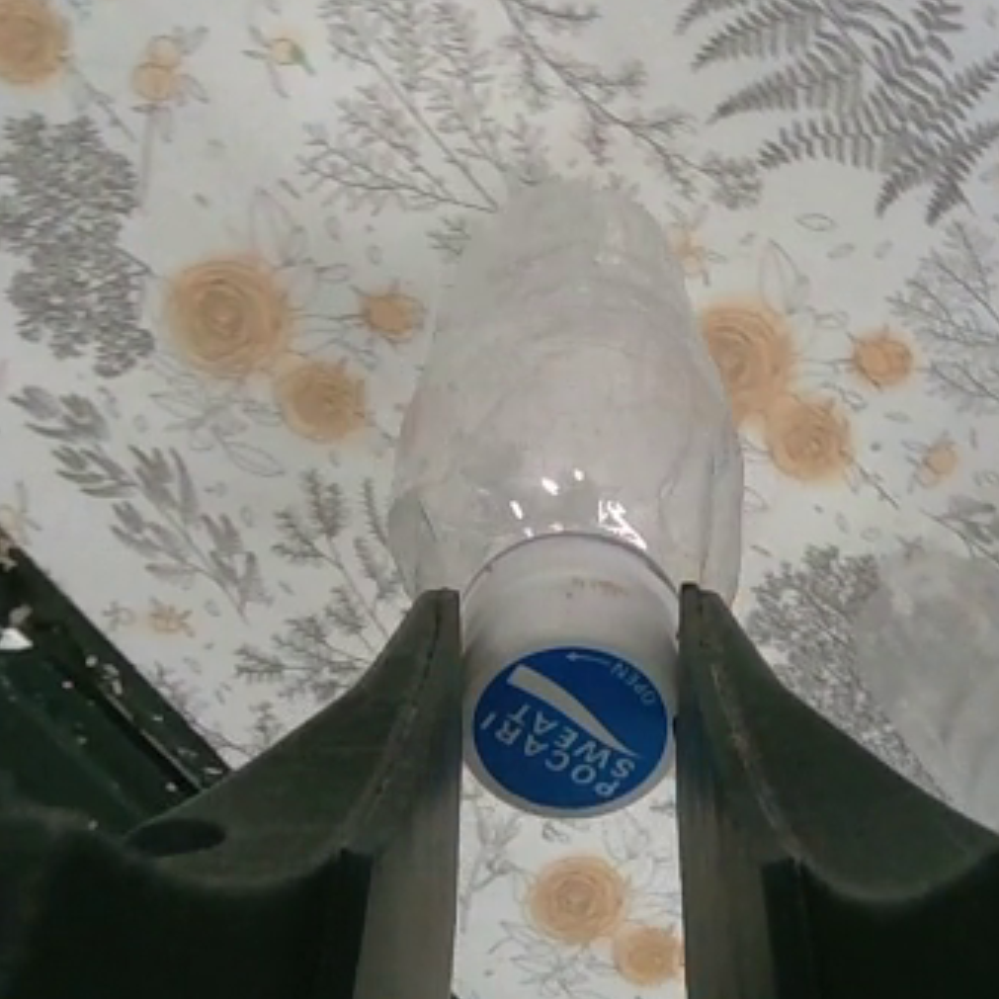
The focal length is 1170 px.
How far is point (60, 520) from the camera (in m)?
0.400
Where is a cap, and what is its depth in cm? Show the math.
Position in the image: (573, 612)
Edge pixels: (570, 535), (570, 816)
Size in pixels = 816 - 535 = 281 px
True size ≈ 3.6 cm
Distance from the camera = focal length * true size / size in pixels = 1170 * 3.6 / 281 = 15.0 cm
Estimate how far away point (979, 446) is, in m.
0.429
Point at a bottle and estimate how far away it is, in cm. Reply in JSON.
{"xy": [567, 481], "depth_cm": 17.4}
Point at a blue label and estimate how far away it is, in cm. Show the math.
Position in the image: (573, 718)
Edge pixels: (509, 790), (633, 666)
Size in pixels = sqrt((633 - 509)^2 + (790 - 666)^2) = 175 px
True size ≈ 2.3 cm
Distance from the camera = focal length * true size / size in pixels = 1170 * 2.3 / 175 = 15.4 cm
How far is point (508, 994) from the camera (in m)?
0.469
